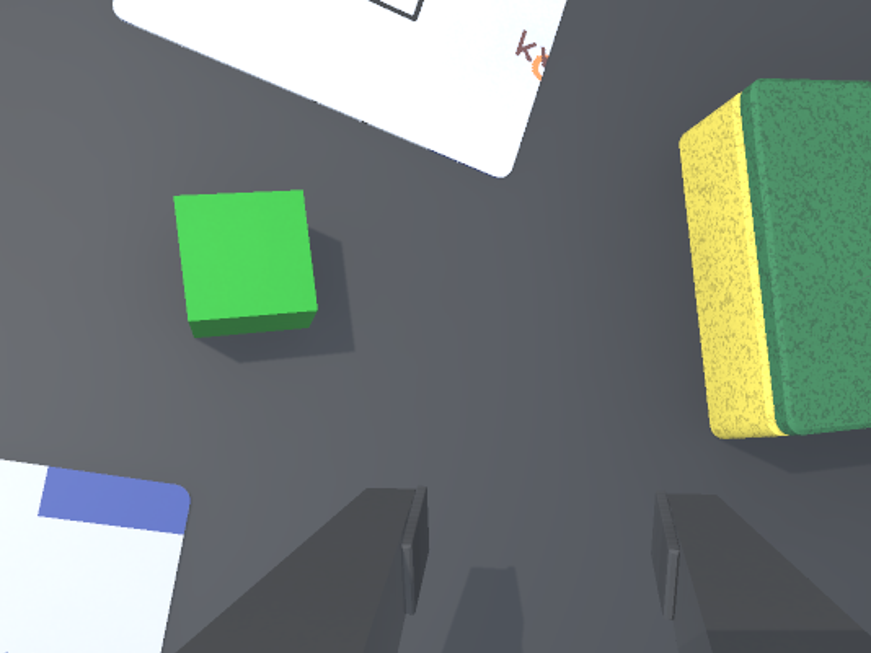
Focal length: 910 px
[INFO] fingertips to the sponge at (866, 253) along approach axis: 7.8 cm.
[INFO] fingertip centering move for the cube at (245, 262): Left: 5.3 cm, then up: 2.3 cm.
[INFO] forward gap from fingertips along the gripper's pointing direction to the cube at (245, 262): 4.9 cm.
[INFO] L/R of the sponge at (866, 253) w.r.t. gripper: Right.
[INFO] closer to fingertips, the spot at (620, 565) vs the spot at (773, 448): The spot at (620, 565).
